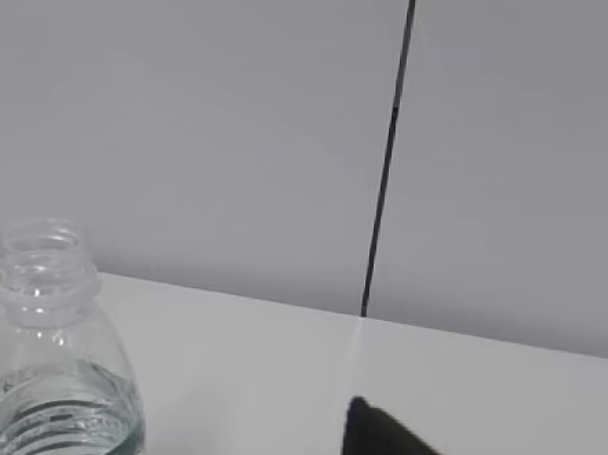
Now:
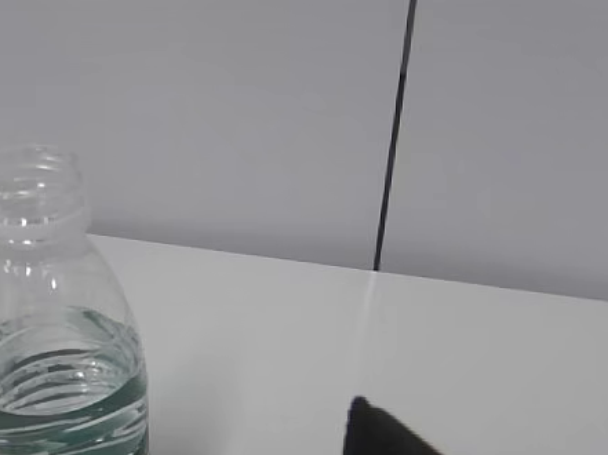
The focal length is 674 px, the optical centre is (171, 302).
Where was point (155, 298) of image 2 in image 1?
[150, 336]
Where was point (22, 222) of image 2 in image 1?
[36, 292]
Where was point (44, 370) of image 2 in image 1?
[47, 419]
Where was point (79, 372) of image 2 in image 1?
[79, 422]
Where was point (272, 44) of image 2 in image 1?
[268, 97]
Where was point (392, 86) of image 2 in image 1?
[382, 140]
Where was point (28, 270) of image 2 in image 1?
[39, 333]
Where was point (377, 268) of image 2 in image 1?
[364, 312]
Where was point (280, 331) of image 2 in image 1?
[271, 372]
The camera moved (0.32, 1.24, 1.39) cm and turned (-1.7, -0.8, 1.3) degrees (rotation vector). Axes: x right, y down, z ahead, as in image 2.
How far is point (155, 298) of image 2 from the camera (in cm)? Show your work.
Same point in image 1: (150, 336)
Lens distortion: small
Corrected for the turn = (150, 336) rotated by (1.7, 0.8, -1.3) degrees = (160, 316)
Parallax in y = 316 − 298 = 18 px
Pixels from centre = 316 − 302 = 14 px
Depth = (focal length × move down − pixels from centre × move ahead) ÷ parallax = (674 × 1.24 − 14 × 1.39) ÷ 18 = (835.76 − 19.46) ÷ 18 = 816.3 ÷ 18 = 45.3 cm
